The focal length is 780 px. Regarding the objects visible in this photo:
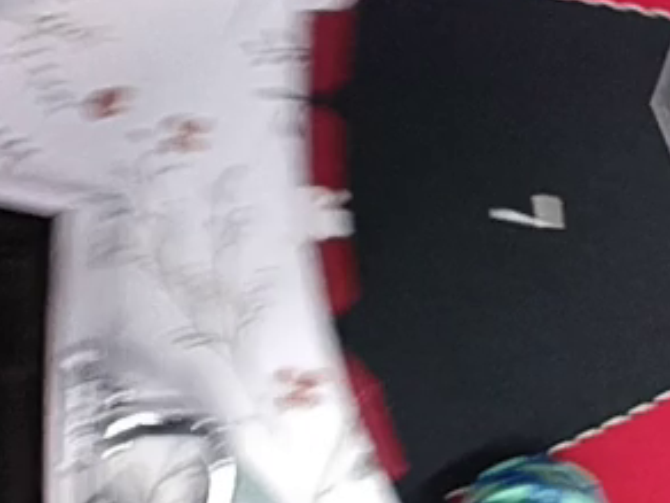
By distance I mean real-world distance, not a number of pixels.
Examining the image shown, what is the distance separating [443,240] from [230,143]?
62 mm

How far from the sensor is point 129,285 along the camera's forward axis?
217mm

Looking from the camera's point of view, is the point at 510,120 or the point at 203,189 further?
the point at 203,189

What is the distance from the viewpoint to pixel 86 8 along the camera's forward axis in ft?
0.702

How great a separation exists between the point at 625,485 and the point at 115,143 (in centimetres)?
16.8

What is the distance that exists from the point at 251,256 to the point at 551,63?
0.305 feet

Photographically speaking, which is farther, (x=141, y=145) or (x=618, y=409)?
(x=141, y=145)

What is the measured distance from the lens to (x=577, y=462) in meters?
0.193

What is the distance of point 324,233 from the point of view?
20.2cm

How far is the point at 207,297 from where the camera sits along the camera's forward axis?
21.3cm

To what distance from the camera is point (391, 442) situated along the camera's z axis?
203mm

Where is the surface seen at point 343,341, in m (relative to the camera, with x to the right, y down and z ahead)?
(0.002, 0.023, 0.204)

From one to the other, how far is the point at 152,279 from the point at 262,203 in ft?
0.128

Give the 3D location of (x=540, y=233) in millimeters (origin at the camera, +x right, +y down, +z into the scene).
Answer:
(51, -4, 190)

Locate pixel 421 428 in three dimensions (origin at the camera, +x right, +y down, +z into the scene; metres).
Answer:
(0.022, 0.046, 0.201)

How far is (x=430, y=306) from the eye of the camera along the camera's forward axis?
0.649 ft

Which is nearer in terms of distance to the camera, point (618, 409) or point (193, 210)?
point (618, 409)

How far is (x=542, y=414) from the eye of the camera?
7.63 inches

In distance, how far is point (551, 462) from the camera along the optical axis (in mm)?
191

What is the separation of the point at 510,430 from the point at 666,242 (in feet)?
0.206

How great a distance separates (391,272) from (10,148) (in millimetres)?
121
